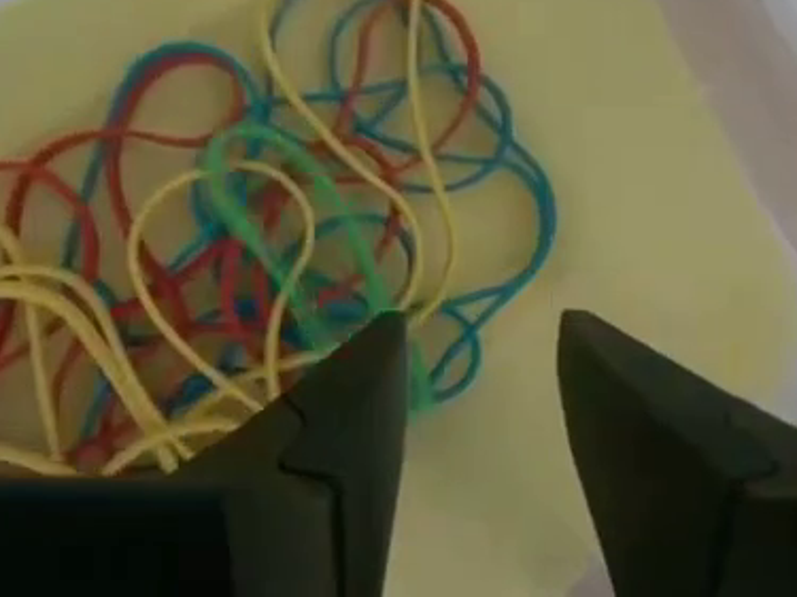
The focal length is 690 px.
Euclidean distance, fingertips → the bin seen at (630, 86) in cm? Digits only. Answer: 11.3
